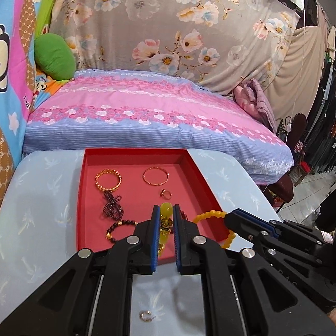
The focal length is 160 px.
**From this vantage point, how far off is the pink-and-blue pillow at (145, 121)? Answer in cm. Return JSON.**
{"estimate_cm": 48.4}

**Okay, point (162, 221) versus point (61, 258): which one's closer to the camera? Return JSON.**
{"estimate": "point (162, 221)"}

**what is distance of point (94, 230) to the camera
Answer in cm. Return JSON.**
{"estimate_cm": 23.0}

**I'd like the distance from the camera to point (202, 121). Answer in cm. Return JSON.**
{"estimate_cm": 60.6}

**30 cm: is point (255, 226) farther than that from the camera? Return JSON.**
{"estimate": false}

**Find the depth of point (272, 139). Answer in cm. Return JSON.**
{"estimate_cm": 77.1}

